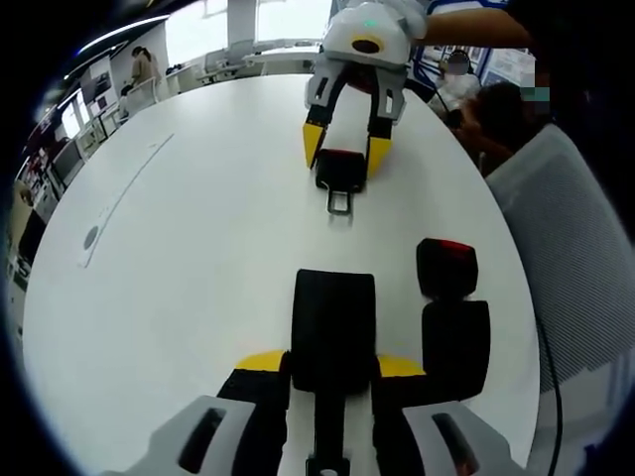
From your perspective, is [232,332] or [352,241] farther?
[352,241]

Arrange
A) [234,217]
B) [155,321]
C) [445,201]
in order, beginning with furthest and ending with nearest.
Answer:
[445,201] > [234,217] > [155,321]

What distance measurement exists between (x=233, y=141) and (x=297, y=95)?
0.22m

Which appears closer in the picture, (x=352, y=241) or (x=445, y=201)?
(x=352, y=241)

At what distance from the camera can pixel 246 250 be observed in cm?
17.1

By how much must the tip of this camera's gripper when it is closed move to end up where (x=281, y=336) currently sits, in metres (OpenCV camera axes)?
(-0.036, 0.001, 0.024)

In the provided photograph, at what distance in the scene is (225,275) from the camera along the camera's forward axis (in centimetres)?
15.9

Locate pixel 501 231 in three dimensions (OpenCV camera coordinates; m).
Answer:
(0.236, -0.030, 0.210)

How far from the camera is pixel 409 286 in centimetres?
16.6

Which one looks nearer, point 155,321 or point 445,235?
point 155,321

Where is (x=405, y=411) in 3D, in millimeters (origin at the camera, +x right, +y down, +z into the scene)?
(27, 53, 53)

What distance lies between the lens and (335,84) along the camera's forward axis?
0.17 meters

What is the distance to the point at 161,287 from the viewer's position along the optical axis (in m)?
0.15

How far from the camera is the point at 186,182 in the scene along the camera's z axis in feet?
0.69

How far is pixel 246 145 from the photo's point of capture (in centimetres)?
24.9

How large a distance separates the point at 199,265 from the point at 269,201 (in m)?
0.09

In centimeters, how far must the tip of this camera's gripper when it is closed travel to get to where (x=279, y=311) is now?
5.3

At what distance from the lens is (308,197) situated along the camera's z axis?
204mm

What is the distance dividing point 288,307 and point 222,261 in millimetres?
70

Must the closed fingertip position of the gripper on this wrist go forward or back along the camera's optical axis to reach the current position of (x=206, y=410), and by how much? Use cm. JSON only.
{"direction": "back", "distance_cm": 6.8}

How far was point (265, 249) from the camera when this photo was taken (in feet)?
0.57

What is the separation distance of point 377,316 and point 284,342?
0.235ft

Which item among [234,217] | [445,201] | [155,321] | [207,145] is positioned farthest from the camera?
[207,145]

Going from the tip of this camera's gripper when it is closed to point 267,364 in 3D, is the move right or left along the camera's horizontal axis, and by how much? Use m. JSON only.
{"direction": "left", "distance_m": 0.032}

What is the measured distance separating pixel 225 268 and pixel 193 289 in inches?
1.35

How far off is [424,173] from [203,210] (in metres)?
0.27

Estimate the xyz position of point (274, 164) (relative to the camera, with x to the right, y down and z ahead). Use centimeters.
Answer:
(-6.2, -10.6, 22.9)
